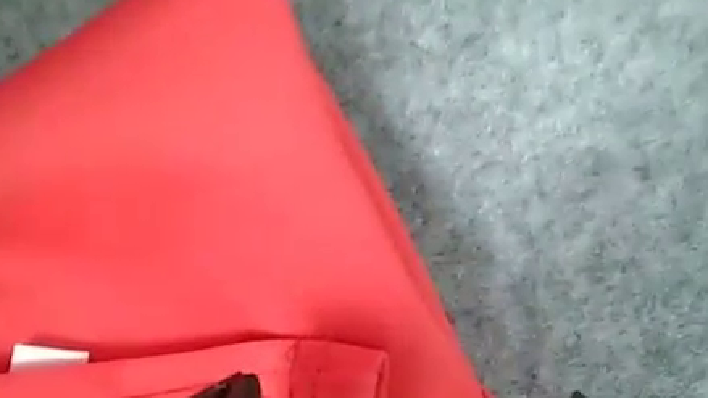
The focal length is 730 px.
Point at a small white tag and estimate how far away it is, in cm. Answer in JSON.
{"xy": [45, 360], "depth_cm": 14.5}
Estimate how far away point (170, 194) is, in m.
0.137
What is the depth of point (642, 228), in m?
0.158
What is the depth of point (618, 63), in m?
0.145
